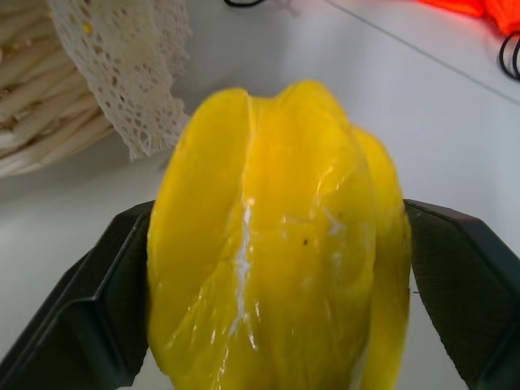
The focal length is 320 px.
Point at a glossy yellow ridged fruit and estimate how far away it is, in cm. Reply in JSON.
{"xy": [270, 231], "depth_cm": 6.2}
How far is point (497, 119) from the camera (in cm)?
19.8
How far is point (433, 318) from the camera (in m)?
0.077
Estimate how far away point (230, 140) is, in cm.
7.2
